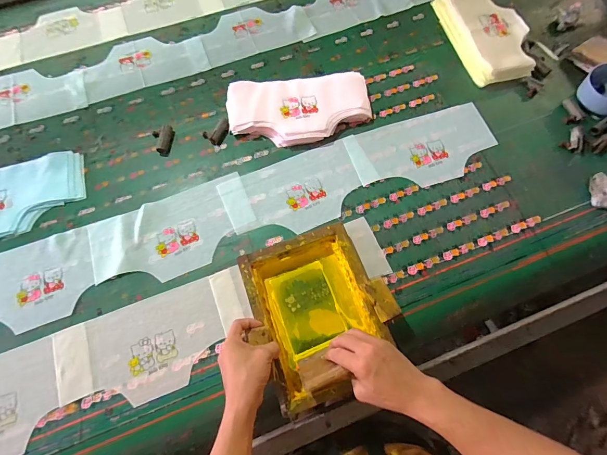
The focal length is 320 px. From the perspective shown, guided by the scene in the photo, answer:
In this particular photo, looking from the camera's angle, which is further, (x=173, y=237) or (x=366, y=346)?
(x=173, y=237)

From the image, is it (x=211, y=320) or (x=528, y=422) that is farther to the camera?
(x=528, y=422)

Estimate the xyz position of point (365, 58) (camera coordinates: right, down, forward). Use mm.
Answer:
(157, -425, 798)

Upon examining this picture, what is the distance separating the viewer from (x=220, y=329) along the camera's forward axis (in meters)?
0.562

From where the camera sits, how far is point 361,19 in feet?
2.763

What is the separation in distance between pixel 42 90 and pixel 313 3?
729 mm

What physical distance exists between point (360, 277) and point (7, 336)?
2.055 feet

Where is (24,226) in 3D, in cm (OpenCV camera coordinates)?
(-56.5, -0.3, 64.1)

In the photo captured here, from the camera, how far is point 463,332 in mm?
573

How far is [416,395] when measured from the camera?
40.5cm

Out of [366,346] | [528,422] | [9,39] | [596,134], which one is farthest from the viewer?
[528,422]

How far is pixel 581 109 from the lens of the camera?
720 millimetres

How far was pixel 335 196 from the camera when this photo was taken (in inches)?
25.83

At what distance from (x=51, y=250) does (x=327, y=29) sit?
0.822 metres

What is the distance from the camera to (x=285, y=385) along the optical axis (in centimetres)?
49.0

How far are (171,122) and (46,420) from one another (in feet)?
1.967

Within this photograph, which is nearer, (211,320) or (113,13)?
(211,320)

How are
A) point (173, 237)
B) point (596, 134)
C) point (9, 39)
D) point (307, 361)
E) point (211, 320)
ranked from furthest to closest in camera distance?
point (9, 39), point (596, 134), point (173, 237), point (211, 320), point (307, 361)

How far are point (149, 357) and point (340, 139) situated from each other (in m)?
0.570

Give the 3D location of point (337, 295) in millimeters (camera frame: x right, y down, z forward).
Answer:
(62, 125, 581)

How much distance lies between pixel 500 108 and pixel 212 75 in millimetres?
694

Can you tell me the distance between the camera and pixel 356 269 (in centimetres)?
56.7

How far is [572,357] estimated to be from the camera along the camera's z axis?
50.96 inches
